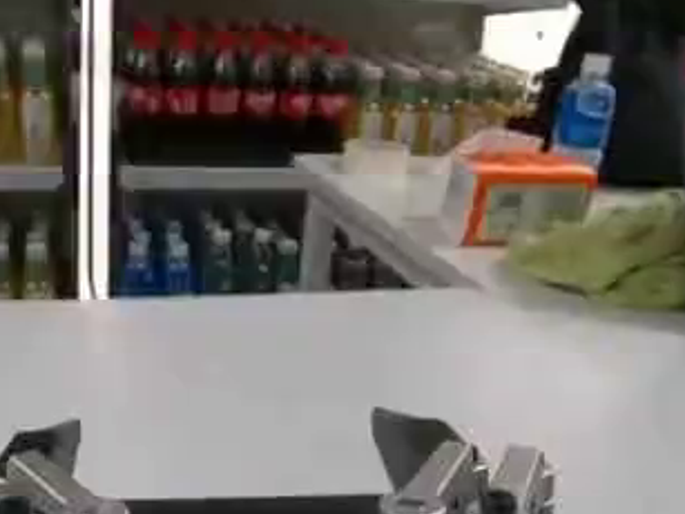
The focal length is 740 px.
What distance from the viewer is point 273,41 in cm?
139.0

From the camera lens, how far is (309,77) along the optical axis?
1.377 metres

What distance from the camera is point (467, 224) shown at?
853mm

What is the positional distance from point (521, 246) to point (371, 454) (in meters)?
0.398

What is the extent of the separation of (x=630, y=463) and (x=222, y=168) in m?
0.972

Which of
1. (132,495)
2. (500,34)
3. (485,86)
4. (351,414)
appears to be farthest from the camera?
(500,34)

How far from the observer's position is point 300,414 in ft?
1.514

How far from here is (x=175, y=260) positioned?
135.5 cm

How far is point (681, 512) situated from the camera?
0.429 meters

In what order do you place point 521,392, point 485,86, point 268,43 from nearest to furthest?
point 521,392, point 268,43, point 485,86

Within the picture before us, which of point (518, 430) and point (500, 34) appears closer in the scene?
point (518, 430)

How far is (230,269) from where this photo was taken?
55.53 inches

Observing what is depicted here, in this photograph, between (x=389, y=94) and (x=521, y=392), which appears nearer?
(x=521, y=392)

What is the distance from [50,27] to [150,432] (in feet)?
4.369

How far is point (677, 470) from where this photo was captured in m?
0.472

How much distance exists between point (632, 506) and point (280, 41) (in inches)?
45.13

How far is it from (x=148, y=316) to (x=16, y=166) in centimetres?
78.7

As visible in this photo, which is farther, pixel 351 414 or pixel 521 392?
pixel 521 392

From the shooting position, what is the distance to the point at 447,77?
1.486 m

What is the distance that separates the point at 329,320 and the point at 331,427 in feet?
0.532

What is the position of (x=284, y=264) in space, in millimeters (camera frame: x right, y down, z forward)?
(-118, 15, 1451)

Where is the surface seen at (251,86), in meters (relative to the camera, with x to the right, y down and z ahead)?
(-0.169, -0.309, 1.340)

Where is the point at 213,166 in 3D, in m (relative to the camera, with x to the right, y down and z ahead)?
(-0.236, -0.163, 1.321)
